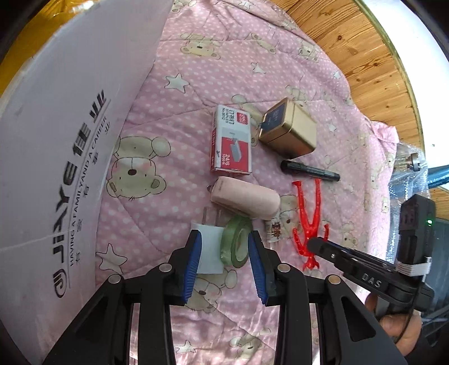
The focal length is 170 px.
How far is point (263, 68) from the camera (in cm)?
21.2
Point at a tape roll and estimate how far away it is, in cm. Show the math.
Pixel: (234, 237)
Edge pixels: (232, 265), (239, 215)
Size in the image = √((239 − 232)² + (265 − 215)²) = 50 px
Physical size ≈ 4.5 cm
Distance = focal length × physical size ÷ size in the image = 170 × 4.5 ÷ 50 = 15.3 cm
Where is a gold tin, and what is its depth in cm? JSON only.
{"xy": [287, 128], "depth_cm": 15.7}
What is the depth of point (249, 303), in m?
0.167
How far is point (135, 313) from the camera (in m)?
0.117
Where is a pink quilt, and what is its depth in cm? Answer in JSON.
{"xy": [239, 53], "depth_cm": 19.7}
